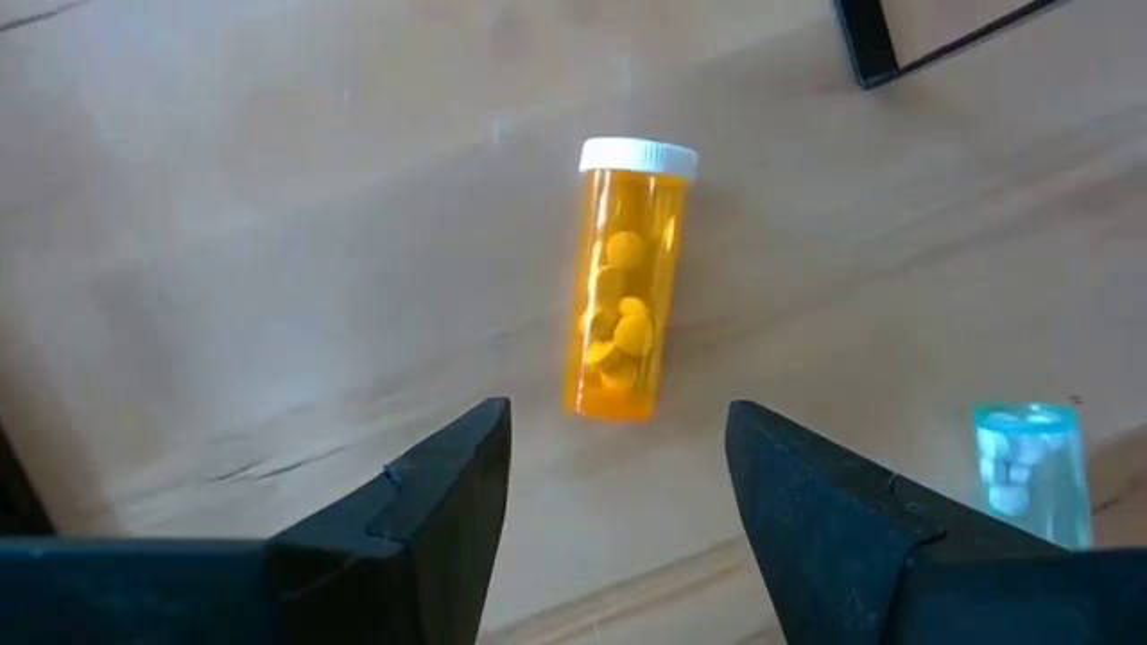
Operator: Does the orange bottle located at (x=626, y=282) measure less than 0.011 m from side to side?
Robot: No
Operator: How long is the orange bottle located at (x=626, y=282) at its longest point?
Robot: Approx. 0.07 m
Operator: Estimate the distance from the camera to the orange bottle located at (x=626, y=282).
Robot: Approx. 0.14 m
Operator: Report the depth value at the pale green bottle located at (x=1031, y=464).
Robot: Approx. 0.16 m
